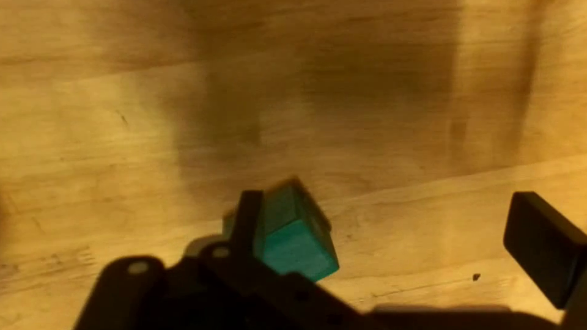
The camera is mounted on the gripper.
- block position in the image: 299,248
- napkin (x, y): napkin not visible
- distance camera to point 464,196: 220mm
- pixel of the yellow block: not in frame
